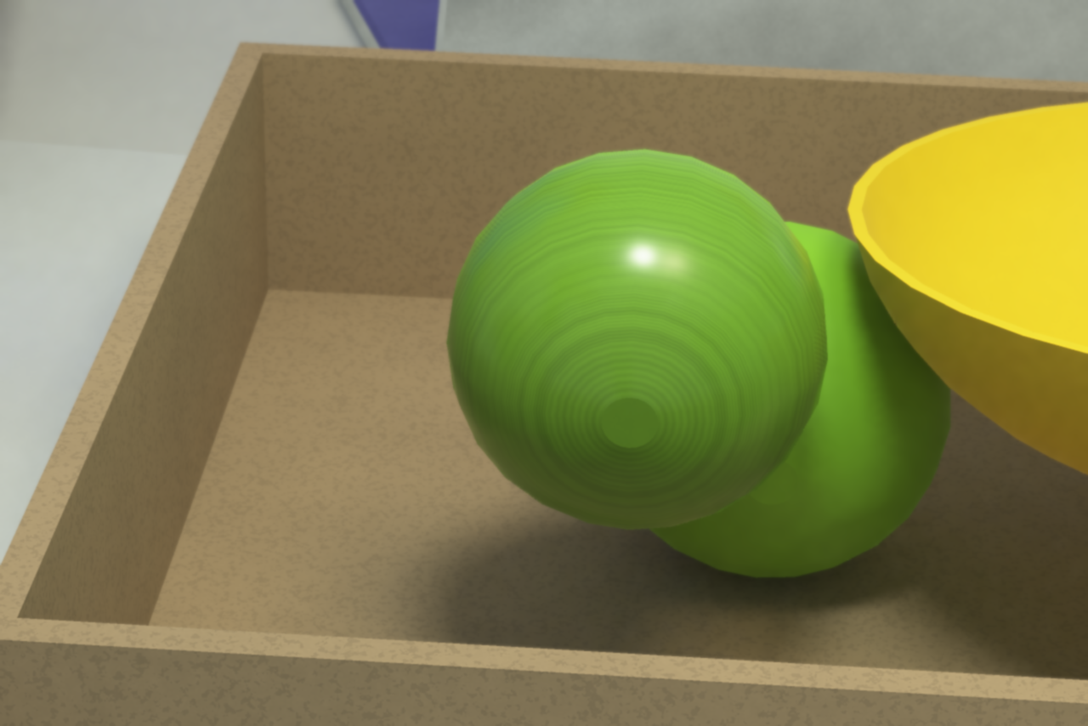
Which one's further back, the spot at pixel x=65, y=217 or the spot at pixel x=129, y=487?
the spot at pixel x=65, y=217

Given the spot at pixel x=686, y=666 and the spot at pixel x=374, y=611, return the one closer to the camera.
the spot at pixel x=686, y=666

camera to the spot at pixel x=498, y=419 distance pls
22.6 in

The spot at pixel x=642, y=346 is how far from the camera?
21.9 in

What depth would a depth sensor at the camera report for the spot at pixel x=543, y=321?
22.0 in

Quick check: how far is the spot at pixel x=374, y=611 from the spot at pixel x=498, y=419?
4.0 in

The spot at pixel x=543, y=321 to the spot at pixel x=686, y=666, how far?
3.3 in

